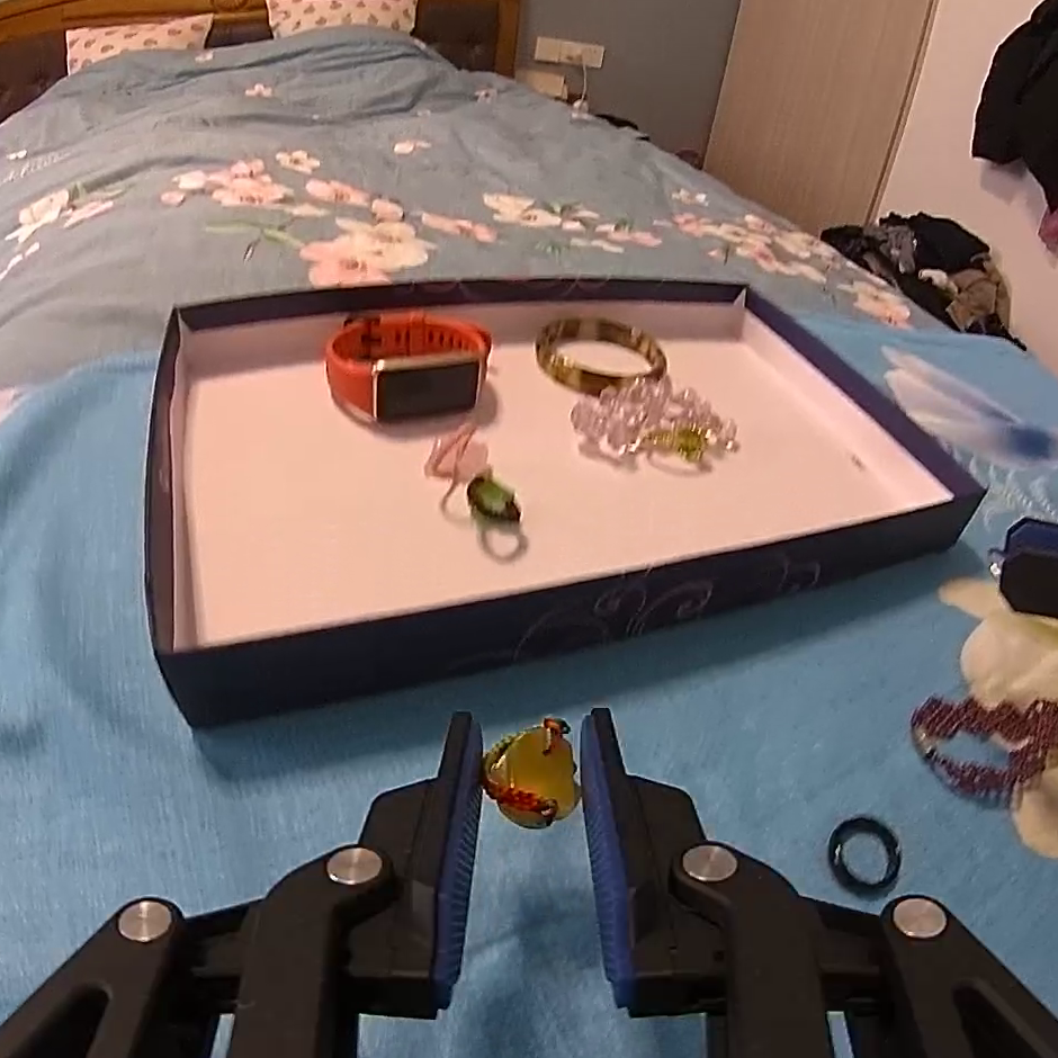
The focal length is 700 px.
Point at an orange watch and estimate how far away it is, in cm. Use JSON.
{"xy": [391, 367], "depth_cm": 24.0}
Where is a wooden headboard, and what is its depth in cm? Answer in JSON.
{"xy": [472, 21], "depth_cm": 165.3}
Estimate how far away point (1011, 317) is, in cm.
136.6
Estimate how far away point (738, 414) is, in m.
0.304
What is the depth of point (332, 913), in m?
0.070
